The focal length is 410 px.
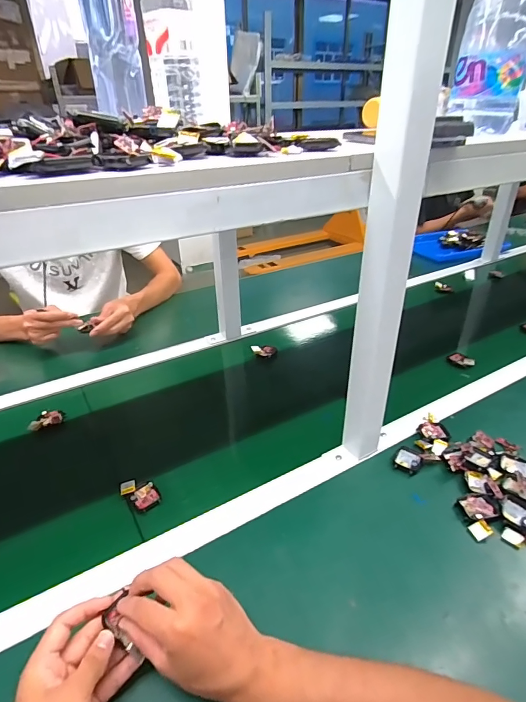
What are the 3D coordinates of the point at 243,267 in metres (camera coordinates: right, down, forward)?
(-0.141, -0.602, 2.926)

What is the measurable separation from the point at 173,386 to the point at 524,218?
1495 mm

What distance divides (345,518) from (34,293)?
3.011 feet

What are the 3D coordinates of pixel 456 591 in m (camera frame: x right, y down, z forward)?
(0.210, 0.262, 0.441)

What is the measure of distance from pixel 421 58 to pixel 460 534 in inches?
20.11

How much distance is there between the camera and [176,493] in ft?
1.86

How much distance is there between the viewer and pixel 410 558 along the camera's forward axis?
0.48 m

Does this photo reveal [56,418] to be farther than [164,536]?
Yes

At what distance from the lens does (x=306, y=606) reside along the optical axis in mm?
423

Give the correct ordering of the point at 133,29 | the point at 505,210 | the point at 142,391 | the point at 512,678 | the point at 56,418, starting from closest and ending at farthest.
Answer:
1. the point at 512,678
2. the point at 133,29
3. the point at 56,418
4. the point at 142,391
5. the point at 505,210

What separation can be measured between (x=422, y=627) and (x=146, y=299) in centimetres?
86.3

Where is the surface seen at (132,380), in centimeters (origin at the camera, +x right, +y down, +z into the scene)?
(-26.2, 5.9, 81.2)

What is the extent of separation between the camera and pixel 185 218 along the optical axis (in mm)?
354

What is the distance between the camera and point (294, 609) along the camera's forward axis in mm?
423

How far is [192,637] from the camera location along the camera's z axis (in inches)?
12.74

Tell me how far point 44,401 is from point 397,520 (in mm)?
626

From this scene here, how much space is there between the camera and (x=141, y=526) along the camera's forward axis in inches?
20.38

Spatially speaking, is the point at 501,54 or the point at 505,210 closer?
the point at 501,54

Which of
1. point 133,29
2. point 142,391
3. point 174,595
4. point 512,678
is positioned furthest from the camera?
point 142,391

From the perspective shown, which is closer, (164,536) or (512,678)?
(512,678)

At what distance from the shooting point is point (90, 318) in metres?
0.89

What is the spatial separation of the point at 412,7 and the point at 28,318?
0.80m

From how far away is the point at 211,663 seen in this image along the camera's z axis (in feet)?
1.07
